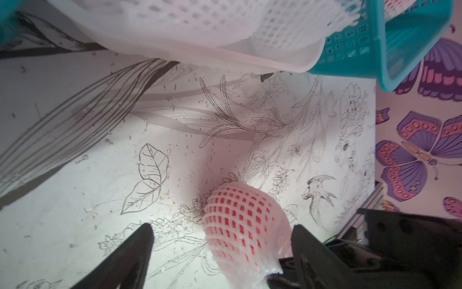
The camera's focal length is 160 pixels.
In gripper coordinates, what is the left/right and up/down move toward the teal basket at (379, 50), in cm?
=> It's 15.7cm to the right and 9.1cm up in the gripper's frame.
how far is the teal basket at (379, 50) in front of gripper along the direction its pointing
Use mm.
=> Around 121mm forward.
